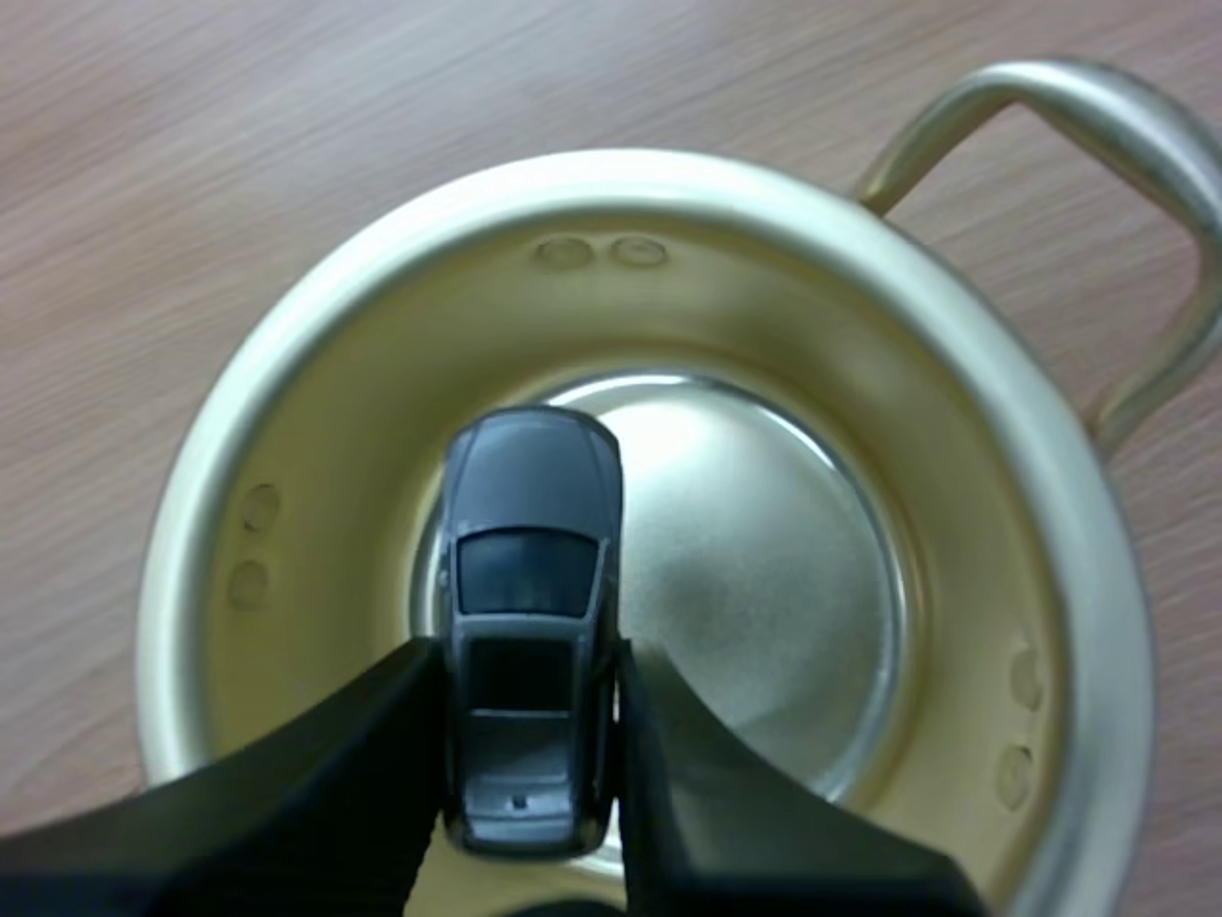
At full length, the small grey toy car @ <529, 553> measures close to 2.5 inches.
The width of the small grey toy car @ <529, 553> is 0.9 inches.
